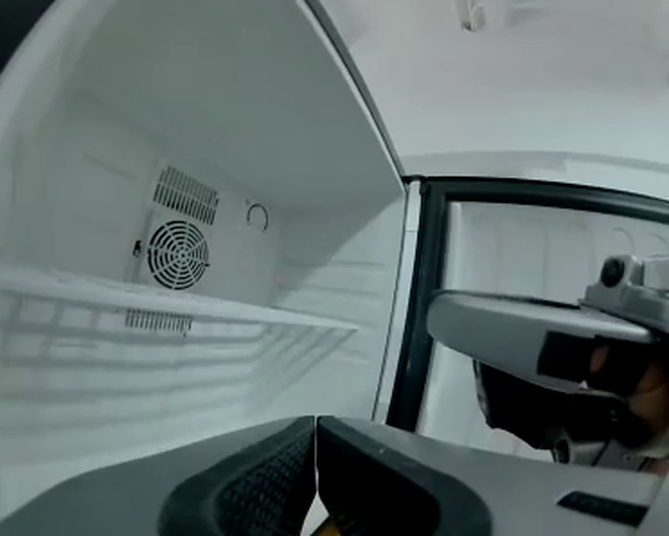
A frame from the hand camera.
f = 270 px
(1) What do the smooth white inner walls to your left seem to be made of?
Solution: White plastic
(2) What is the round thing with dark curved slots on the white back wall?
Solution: It is a fan grille.
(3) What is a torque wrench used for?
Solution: It is used to tighten bolts or nuts to a set amount of turning force.
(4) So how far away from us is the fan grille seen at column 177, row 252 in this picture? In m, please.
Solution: Estimated at 0.314 m.
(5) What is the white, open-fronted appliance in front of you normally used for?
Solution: It is normally used to keep food and drinks cold.
